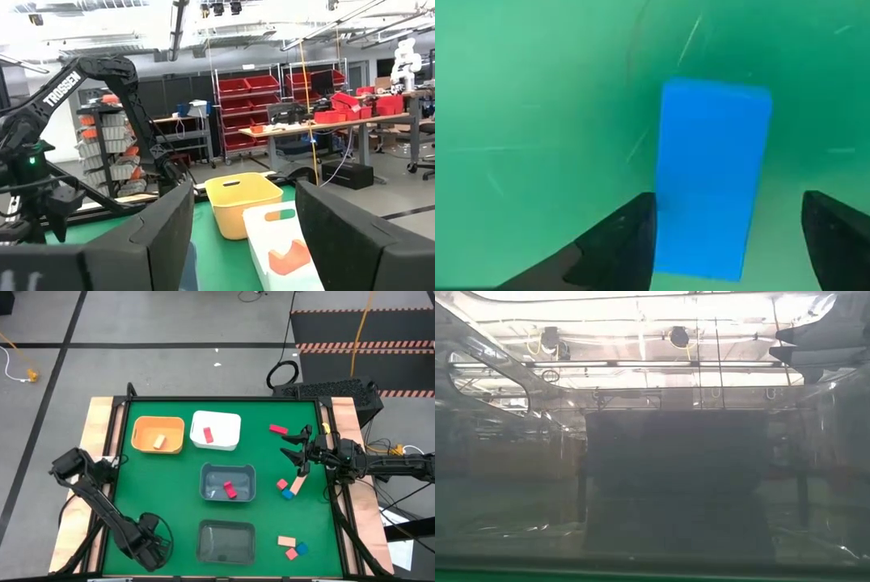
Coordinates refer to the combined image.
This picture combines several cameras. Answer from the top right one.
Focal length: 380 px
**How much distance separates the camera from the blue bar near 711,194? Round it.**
10cm

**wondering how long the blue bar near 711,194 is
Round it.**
6cm

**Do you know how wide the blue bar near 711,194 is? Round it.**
3cm

